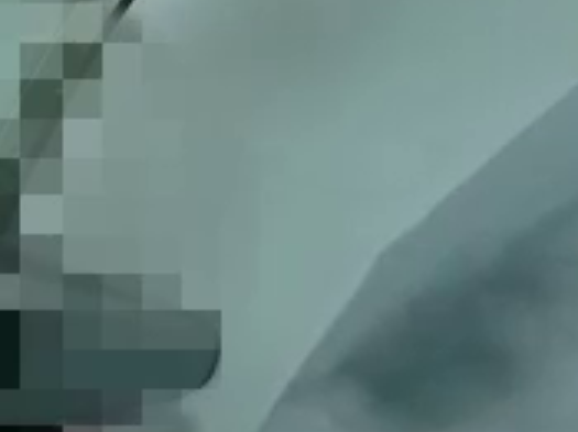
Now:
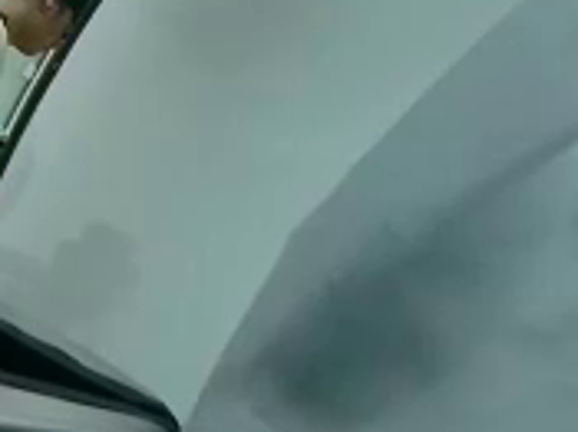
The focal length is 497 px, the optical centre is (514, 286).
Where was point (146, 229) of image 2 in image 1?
[204, 242]
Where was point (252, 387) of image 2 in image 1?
[332, 397]
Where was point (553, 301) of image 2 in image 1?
out of view
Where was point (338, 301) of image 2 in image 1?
[418, 317]
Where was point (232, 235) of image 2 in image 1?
[300, 252]
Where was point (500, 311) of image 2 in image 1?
[574, 327]
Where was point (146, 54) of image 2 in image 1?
[190, 68]
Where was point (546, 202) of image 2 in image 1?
out of view
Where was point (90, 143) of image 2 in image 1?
[133, 154]
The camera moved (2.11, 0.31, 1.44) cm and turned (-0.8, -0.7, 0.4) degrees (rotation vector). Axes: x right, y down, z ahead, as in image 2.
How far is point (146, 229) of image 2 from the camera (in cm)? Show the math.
Match in image 1: (204, 242)
Lens distortion: too large to triangulate
Depth ≈ 17.2 cm
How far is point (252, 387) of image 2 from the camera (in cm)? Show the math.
Match in image 1: (332, 397)
Lens distortion: too large to triangulate
Depth ≈ 13.3 cm
